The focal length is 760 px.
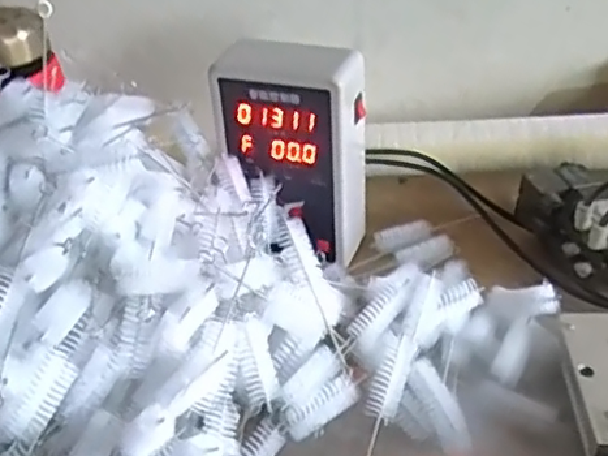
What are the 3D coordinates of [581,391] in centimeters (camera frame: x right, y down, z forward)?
(16.9, 10.0, 46.1)

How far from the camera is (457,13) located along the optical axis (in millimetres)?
719

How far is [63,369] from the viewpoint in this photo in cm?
42.4

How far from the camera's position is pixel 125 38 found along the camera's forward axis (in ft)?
2.508

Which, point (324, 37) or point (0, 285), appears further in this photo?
point (324, 37)

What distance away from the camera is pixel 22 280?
416 millimetres

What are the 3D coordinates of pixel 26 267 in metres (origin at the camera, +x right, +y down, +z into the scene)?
(-0.152, 0.022, 0.418)

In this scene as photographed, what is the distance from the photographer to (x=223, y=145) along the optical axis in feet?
2.020

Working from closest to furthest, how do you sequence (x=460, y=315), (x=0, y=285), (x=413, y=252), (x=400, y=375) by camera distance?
(x=0, y=285) → (x=400, y=375) → (x=460, y=315) → (x=413, y=252)

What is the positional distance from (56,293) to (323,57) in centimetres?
27.6

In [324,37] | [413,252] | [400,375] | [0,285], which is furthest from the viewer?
[324,37]

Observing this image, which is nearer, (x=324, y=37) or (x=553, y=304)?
(x=553, y=304)

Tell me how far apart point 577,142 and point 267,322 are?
35.6cm

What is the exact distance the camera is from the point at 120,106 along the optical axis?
0.515m

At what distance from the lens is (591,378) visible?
470 millimetres

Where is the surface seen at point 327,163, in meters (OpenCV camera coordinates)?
(0.018, -0.050, 0.587)

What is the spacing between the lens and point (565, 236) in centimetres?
62.5

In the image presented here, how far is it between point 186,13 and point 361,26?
0.175 m

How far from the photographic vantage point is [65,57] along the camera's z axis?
75.5 cm

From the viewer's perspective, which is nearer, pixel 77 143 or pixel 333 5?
pixel 77 143

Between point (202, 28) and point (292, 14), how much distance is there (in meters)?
0.095

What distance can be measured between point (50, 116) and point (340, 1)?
12.80 inches

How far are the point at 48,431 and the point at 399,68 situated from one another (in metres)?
0.478
